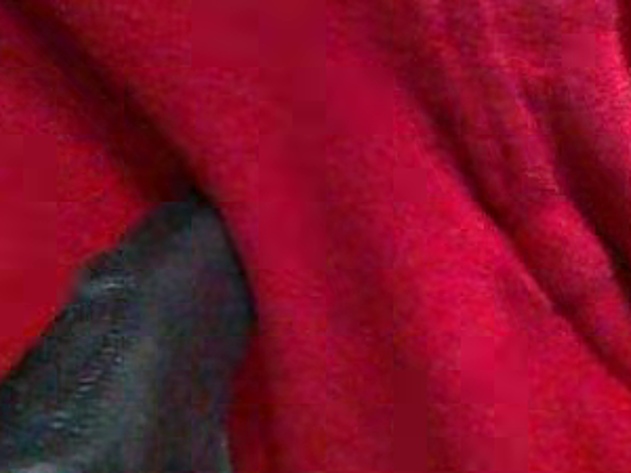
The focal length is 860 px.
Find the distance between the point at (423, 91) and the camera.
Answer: 3.2 inches.
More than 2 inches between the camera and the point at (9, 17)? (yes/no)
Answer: Yes.
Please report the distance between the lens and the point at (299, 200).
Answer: 3.5 inches.
